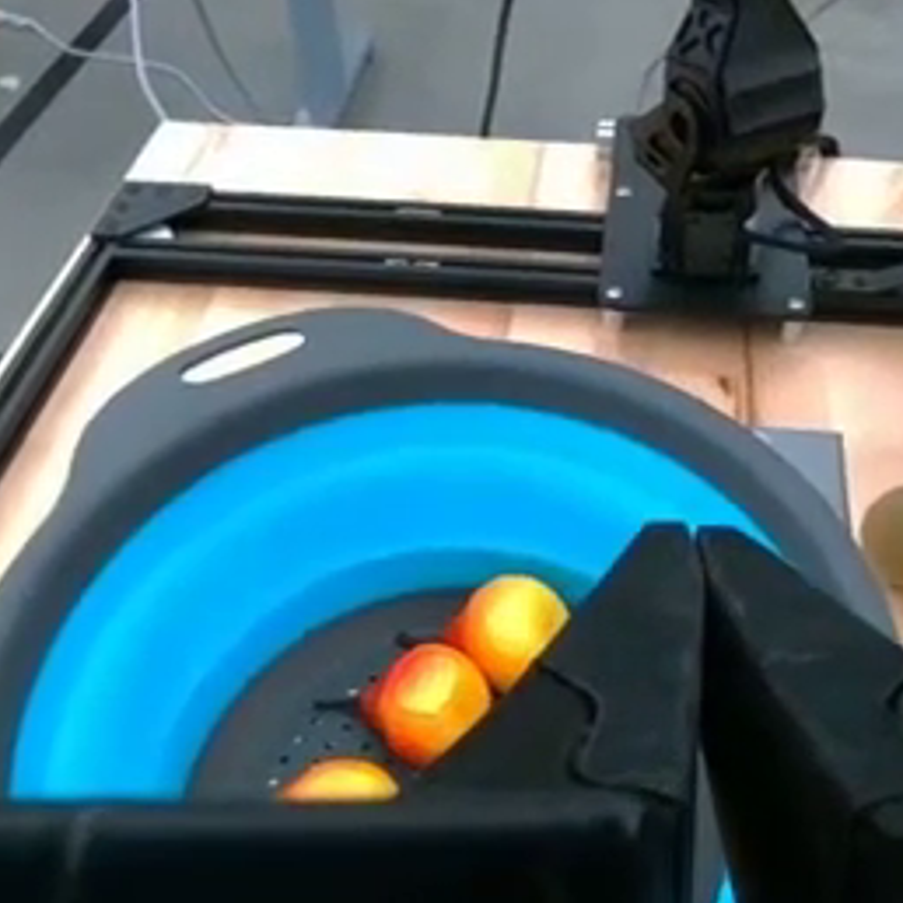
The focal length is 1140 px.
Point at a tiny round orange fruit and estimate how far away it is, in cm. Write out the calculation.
Location: (509, 621)
Endpoints: (474, 657), (546, 585)
Span in pixels = sqrt((546 - 474)^2 + (657 - 585)^2) = 102 px
Real span ≈ 2.8 cm
Depth = focal length * real span / span in pixels = 1140 * 2.8 / 102 = 31.3 cm
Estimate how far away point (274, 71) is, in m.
2.57
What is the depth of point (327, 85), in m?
2.38
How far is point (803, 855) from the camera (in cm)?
7.0
